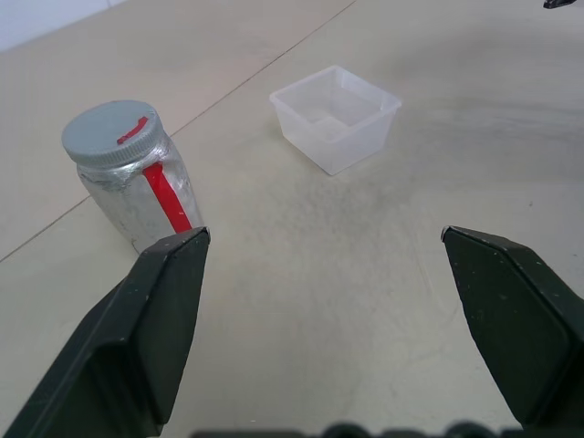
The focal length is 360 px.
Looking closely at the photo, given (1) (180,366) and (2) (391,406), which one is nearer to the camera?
(1) (180,366)

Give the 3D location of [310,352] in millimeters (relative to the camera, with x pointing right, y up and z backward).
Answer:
(10, -73, -197)

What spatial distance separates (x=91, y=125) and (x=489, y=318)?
0.624 ft

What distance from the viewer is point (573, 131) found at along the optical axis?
0.997 feet

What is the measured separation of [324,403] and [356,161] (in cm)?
18.6

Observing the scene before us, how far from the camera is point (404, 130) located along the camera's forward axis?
322mm

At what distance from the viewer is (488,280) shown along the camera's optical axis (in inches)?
3.19

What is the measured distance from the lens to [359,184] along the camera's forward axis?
0.282 m

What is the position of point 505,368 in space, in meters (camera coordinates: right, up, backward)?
(0.045, -0.031, -0.075)

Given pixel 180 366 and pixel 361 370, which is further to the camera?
pixel 361 370

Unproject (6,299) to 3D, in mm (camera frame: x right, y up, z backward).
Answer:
(-185, -52, -229)

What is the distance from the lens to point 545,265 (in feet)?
0.236

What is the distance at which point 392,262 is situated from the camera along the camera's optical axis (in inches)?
9.15

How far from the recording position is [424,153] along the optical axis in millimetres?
300

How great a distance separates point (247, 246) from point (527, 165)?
0.752ft

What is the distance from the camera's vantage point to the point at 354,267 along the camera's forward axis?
0.232 meters

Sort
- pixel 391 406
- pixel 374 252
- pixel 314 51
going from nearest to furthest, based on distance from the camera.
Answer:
pixel 391 406, pixel 374 252, pixel 314 51

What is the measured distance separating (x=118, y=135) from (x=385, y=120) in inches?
7.96

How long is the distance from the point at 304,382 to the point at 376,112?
21.9 centimetres

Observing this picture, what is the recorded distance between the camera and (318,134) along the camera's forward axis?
0.272 metres

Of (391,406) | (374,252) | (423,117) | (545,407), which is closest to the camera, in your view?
(545,407)

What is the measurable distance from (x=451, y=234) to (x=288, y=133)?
0.757 ft

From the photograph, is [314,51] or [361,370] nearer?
[361,370]
